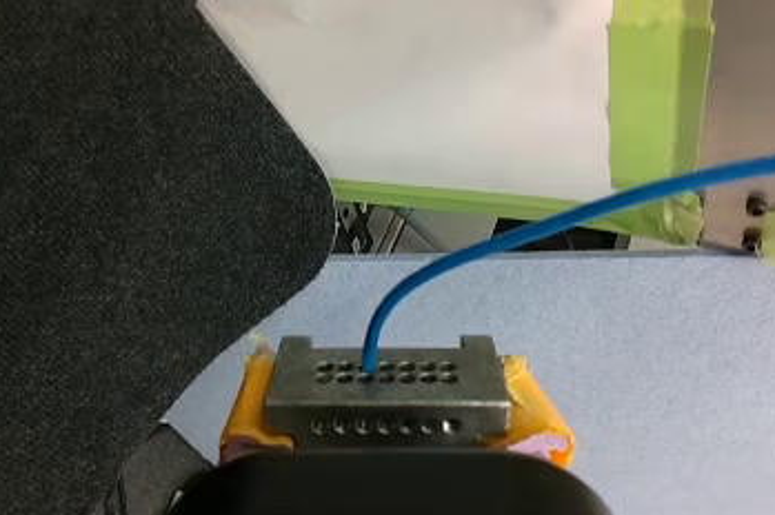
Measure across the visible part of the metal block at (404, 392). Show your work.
True size ≈ 4.0 cm
Edges: (267, 392), (505, 392)
Size in the image = 505 − 267 = 238 px
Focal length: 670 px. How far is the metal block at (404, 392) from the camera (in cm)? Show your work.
Distance from the camera = focal length × true size ÷ size in the image = 670 × 4.0 ÷ 238 = 11.3 cm
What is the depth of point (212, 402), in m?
0.68
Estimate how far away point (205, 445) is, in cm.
78.7
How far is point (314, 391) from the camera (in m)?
0.11
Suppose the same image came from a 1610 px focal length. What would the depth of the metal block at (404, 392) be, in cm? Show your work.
Distance from the camera = focal length × true size ÷ size in the image = 1610 × 4.0 ÷ 238 = 27.1 cm
